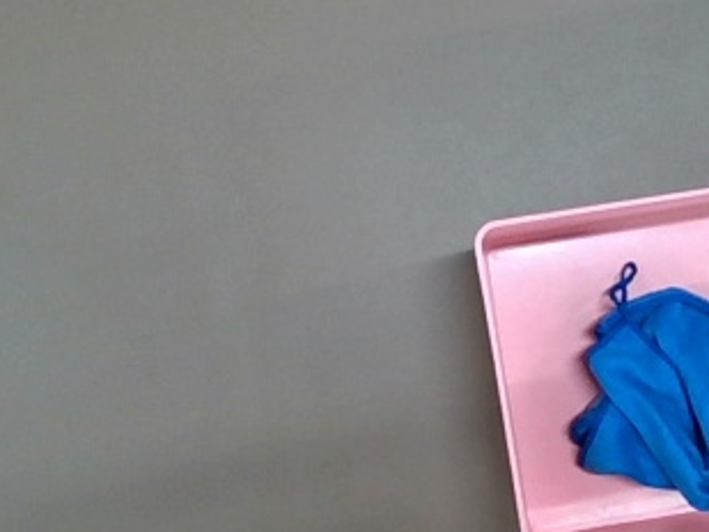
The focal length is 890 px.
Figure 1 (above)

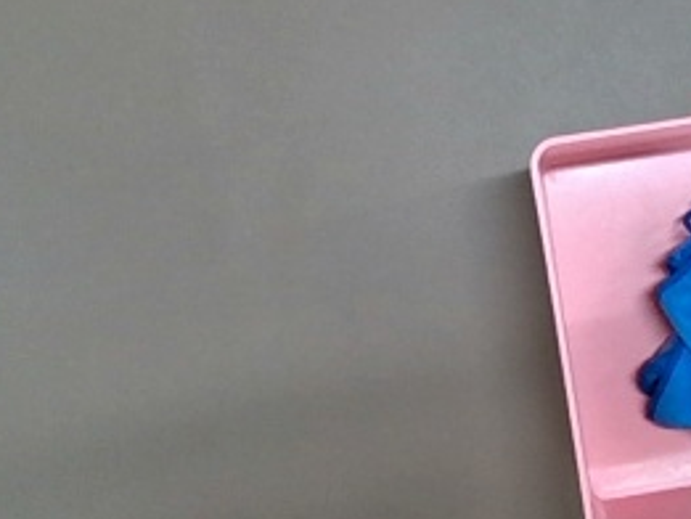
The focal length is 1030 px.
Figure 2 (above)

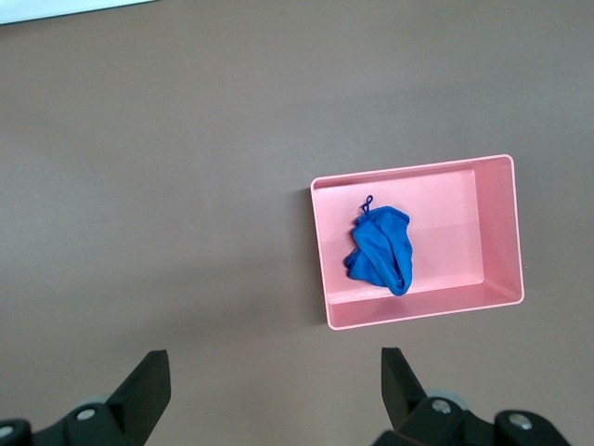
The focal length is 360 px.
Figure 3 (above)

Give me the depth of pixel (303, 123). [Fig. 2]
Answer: 651 millimeters
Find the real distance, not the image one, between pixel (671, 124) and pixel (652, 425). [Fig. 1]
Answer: 214 millimeters
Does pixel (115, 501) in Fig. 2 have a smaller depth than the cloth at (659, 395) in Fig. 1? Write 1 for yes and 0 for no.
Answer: 0
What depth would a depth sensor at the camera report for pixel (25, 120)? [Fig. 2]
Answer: 677 millimeters
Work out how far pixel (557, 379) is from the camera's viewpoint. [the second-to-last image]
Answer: 637 millimeters
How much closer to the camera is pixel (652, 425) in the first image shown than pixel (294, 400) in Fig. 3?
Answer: 98 millimeters
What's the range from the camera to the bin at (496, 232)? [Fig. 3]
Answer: 614 millimeters
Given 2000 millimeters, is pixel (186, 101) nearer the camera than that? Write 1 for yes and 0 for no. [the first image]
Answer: 1
